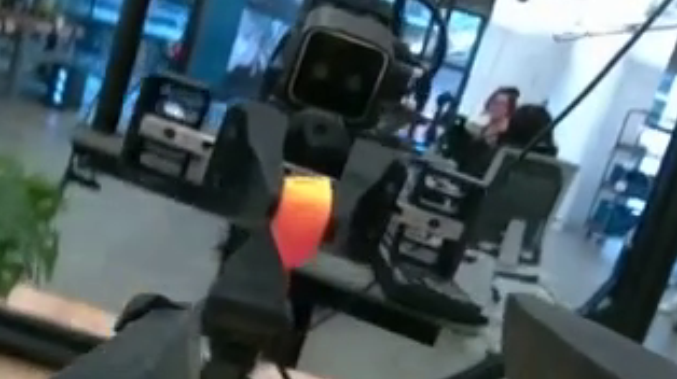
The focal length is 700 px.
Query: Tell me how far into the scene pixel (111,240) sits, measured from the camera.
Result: Roughly 3.51 metres
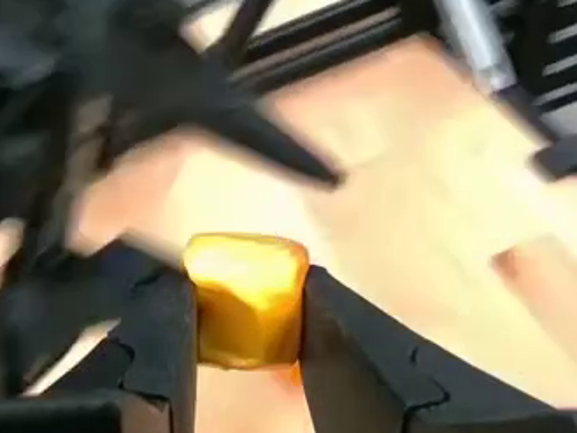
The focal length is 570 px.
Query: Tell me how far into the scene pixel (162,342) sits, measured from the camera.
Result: Roughly 0.07 metres
